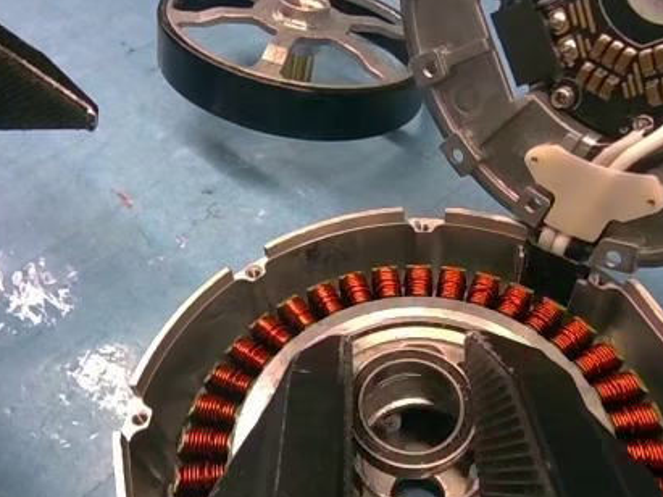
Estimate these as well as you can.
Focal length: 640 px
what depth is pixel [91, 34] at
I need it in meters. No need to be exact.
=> ~0.26 meters
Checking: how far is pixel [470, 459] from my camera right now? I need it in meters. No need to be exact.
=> ~0.10 meters
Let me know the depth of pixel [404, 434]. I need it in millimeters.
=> ~109 millimeters
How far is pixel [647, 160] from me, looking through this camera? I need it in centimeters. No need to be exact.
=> ~11 centimeters
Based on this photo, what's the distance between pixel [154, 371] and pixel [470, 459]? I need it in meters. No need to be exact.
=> ~0.06 meters
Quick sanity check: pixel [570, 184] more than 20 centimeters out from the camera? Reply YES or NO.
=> NO
